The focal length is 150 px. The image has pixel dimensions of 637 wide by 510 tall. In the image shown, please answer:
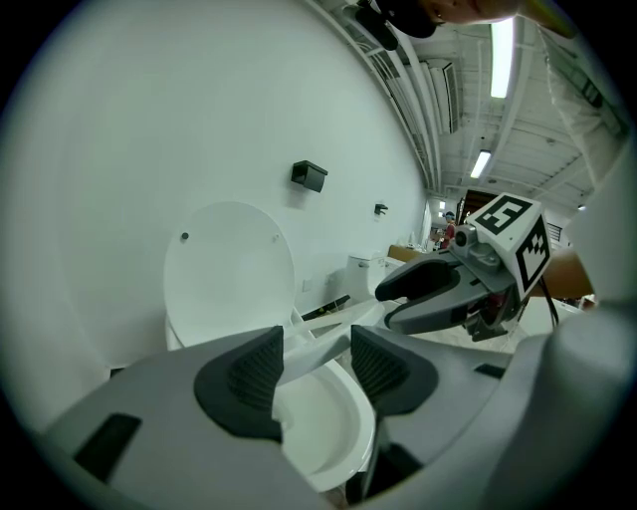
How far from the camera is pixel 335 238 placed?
46.56 inches

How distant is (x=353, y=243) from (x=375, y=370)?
138.8 centimetres

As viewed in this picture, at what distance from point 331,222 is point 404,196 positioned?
1956 mm

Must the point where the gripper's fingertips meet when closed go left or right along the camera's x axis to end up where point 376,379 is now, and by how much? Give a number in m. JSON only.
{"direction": "right", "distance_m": 0.023}

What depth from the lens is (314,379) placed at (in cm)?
40.3

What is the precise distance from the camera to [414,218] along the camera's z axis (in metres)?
3.24

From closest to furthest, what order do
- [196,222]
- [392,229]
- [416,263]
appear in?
[416,263]
[196,222]
[392,229]

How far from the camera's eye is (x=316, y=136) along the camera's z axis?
78.8 centimetres

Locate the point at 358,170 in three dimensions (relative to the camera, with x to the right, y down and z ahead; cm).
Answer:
(35.3, -71.9, 118.1)

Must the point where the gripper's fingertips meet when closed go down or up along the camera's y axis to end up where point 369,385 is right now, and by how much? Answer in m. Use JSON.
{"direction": "down", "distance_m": 0.021}

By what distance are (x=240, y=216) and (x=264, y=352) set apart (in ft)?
1.30

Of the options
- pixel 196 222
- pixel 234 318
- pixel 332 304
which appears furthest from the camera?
pixel 332 304

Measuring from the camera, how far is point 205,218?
0.32m

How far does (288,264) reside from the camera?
49.6 centimetres

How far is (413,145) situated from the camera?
2.00 meters

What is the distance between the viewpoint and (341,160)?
1.00 meters

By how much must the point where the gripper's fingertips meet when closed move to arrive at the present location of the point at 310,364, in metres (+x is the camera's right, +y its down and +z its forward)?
(-0.014, 0.025, -0.017)

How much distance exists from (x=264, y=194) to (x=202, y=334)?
626 millimetres

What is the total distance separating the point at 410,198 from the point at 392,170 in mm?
1265

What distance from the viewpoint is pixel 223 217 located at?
0.35 metres

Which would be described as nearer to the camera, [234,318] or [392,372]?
[392,372]

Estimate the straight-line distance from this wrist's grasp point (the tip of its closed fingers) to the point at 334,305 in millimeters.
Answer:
1421

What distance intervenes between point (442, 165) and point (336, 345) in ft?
15.05

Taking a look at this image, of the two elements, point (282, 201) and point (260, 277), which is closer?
point (260, 277)

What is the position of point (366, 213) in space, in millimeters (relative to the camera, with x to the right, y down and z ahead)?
(491, -405, 1447)

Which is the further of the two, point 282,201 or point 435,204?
point 435,204

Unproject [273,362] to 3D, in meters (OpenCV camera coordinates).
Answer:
(-0.026, 0.063, 0.075)
